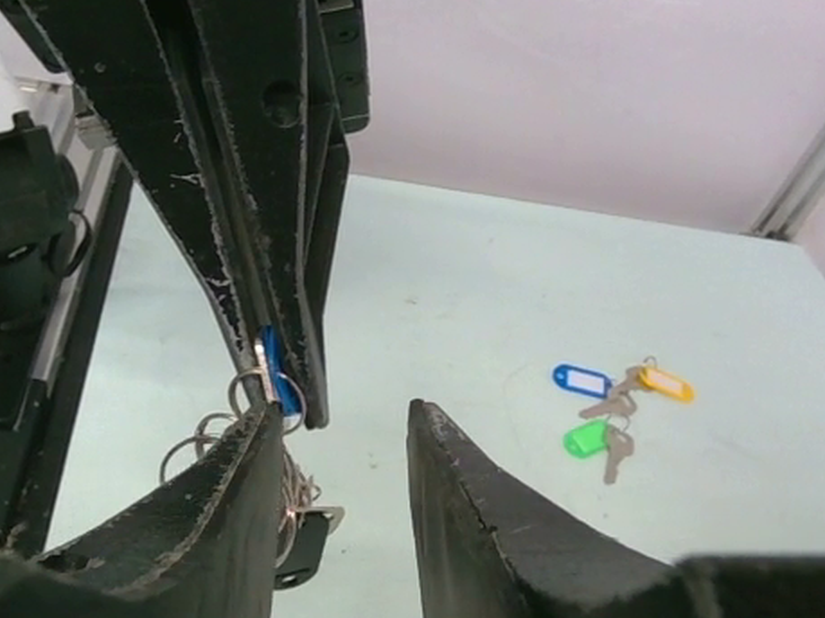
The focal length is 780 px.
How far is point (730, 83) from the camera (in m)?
0.776
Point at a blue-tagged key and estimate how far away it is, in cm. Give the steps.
Position in the image: (581, 379)
Endpoints: (552, 373), (609, 388)
Span in pixels = sqrt((609 - 552)**2 + (388 - 373)**2) = 59 px
Actual span ~ 4.8 cm
Distance = focal length * actual span / span in pixels = 780 * 4.8 / 59 = 63.5 cm
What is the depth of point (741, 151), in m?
0.835
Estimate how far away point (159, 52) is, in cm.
14.2
